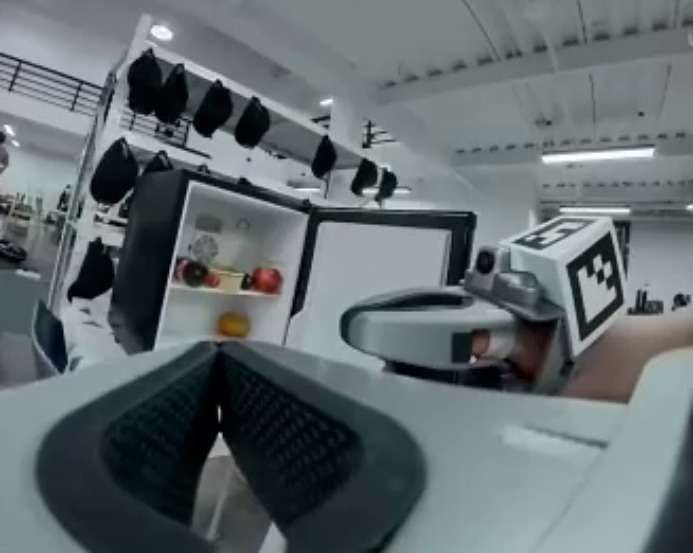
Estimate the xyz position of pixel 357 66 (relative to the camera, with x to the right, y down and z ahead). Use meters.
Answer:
(0.234, -1.985, 2.776)

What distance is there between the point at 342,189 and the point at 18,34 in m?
6.929

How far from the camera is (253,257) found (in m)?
1.005

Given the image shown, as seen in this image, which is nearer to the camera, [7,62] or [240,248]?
[240,248]

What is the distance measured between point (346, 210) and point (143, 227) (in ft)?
1.708

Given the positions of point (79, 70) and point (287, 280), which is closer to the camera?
point (287, 280)

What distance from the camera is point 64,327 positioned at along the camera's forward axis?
74.8 centimetres

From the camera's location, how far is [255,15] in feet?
5.988

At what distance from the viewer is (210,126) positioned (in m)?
1.222

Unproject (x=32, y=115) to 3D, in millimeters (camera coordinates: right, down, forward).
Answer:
(-5524, -2710, 3351)

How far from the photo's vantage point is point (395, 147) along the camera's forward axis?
4967 mm

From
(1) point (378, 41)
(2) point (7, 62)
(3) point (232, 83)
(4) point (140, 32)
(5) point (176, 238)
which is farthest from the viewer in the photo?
(2) point (7, 62)

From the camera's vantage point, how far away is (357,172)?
2233 mm

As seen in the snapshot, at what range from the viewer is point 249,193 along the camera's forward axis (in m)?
0.725

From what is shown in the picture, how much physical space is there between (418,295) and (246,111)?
1.450m

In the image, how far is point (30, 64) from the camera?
3.044 m

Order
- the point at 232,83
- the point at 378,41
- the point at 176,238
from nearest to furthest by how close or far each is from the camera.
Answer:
the point at 176,238 < the point at 232,83 < the point at 378,41

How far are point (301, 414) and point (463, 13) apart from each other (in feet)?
9.117

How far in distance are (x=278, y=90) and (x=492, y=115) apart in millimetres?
3454

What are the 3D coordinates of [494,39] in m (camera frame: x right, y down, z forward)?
(1.323, -1.707, 2.168)

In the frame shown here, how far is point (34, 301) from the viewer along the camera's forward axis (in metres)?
1.730

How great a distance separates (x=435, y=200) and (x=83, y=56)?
23.763 ft
